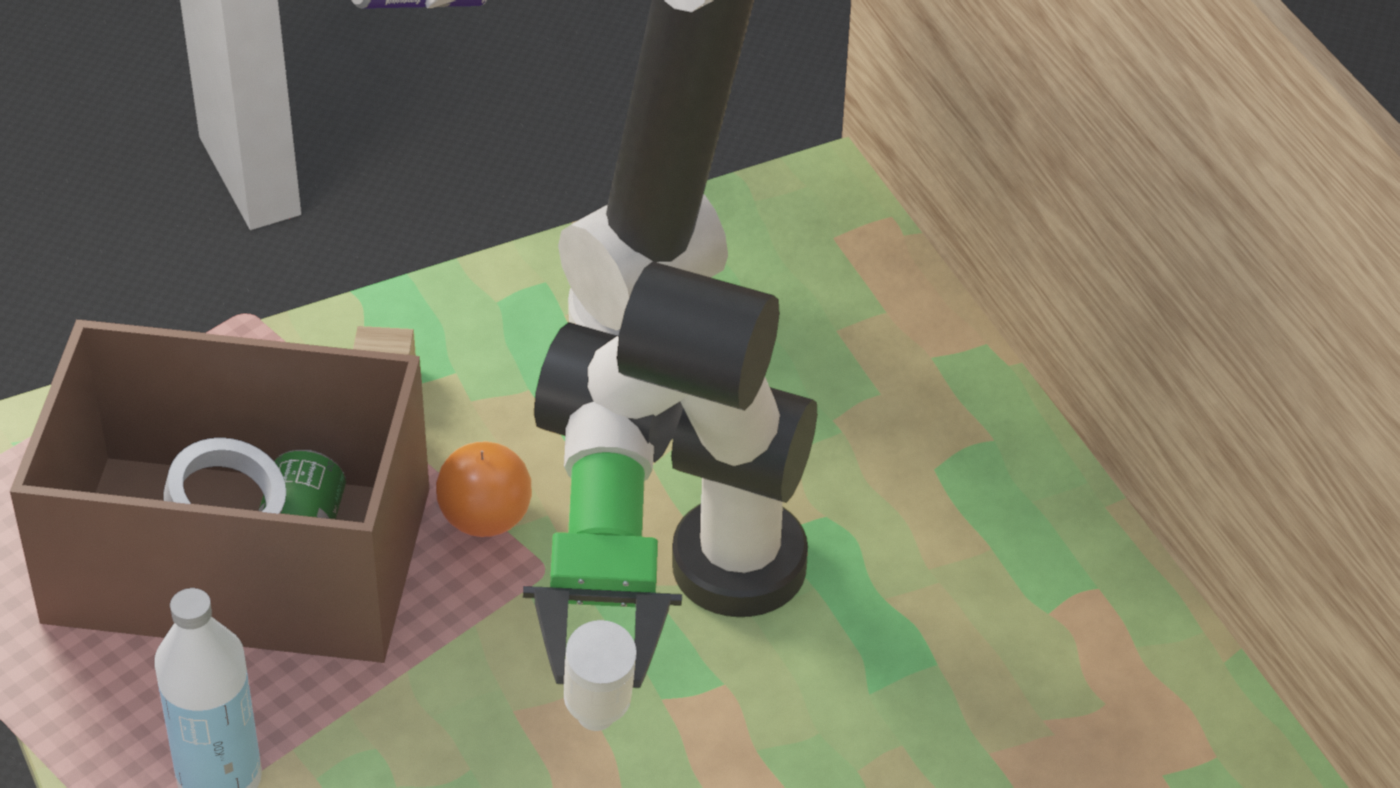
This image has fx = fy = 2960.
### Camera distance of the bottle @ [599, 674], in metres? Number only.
2.17

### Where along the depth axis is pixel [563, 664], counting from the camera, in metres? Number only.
2.22

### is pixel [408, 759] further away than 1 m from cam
yes

